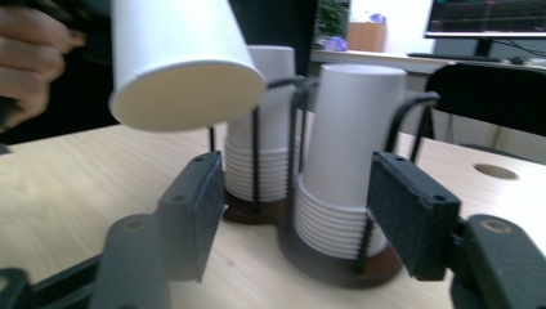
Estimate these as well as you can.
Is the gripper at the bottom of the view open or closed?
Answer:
Open
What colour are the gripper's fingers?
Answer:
The gripper's fingers are black.
Distance from camera: which is greater, the held cup at (183, 71) or the spot at (456, 222)?
Answer:
The held cup at (183, 71).
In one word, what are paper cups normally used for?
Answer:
Drinking
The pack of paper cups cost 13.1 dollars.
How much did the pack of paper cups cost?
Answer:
The pack of paper cups cost 13.1 dollars.
